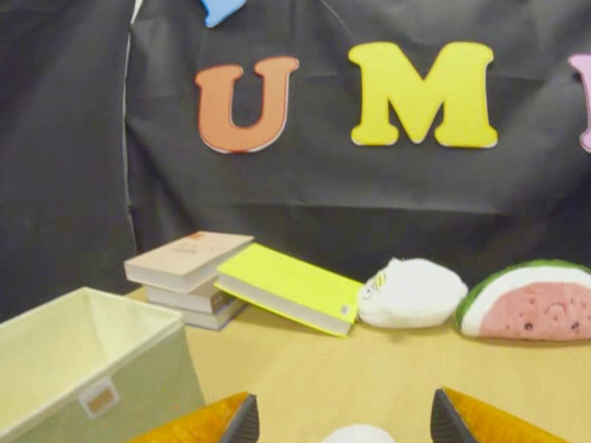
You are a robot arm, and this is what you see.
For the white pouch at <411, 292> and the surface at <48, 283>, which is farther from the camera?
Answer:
The surface at <48, 283>
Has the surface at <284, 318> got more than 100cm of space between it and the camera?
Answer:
No
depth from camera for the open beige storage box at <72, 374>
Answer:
~37.2cm
